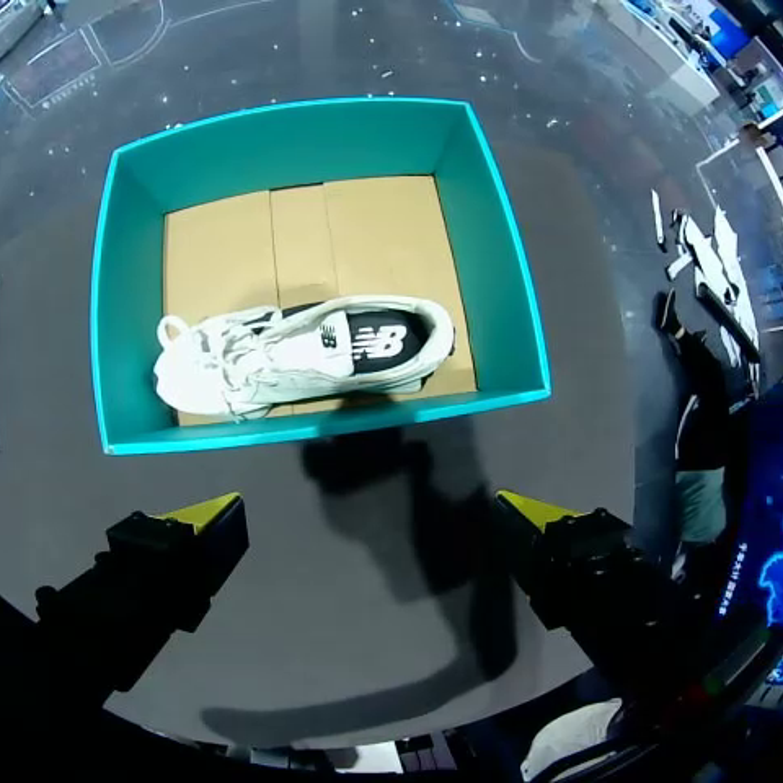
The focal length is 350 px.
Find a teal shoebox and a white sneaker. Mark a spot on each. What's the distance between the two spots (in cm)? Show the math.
Teal shoebox: pixel (287, 145), depth ≈ 30.1 cm
White sneaker: pixel (243, 362), depth ≈ 28.0 cm
Difference in the image plane ≈ 23.3 cm
Depth difference = 30.1 − 28.0 = 2.1 cm
Distance = √(difference in the image plane² + depth difference²) = √(23.3² + 2.1²) = 23.4 cm
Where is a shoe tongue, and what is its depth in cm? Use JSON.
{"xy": [320, 349], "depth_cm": 27.1}
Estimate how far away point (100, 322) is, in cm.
22.2
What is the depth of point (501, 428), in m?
0.394
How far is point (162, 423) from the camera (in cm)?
32.3
